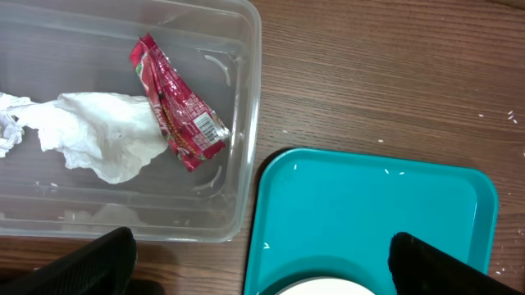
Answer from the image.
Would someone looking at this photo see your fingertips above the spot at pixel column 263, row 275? yes
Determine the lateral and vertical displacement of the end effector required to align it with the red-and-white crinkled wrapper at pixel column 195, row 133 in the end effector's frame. 7.1 centimetres left, 3.7 centimetres down
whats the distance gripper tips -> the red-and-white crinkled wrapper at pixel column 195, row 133 20.3 centimetres
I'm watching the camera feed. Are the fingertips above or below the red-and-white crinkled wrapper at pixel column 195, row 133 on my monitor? below
